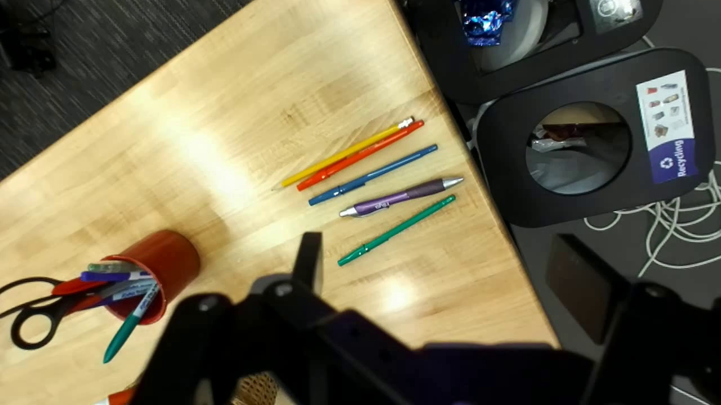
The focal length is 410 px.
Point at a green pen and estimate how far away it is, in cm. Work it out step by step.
Position in the image: (429, 211)
Edges: (338, 264), (455, 196)
Span in pixels = sqrt((455 - 338)**2 + (264 - 196)**2) = 135 px
Physical span ~ 15.4 cm
Depth = focal length * physical span / span in pixels = 410 * 15.4 / 135 = 46.8 cm
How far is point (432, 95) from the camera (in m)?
0.399
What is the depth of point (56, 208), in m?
0.540
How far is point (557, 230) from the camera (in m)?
1.457
